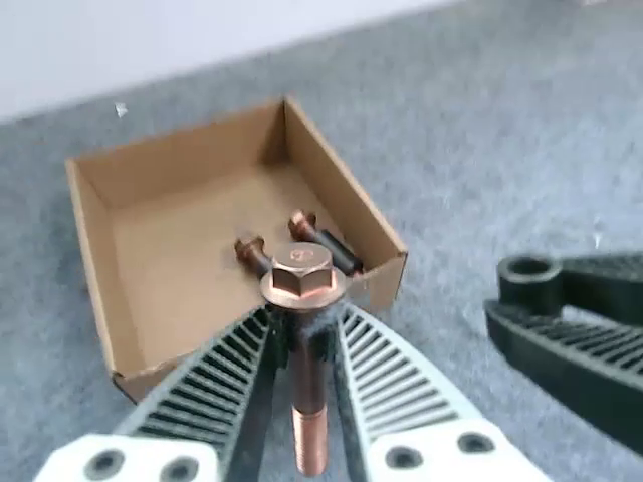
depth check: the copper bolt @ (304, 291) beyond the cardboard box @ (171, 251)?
nope

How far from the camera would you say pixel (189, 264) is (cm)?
about 29.4 centimeters

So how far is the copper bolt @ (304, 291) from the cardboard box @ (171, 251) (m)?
about 0.212 meters

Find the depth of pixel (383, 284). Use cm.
about 24.9 centimeters

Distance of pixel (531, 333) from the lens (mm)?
about 122 millimeters

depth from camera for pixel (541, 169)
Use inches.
about 13.7 inches

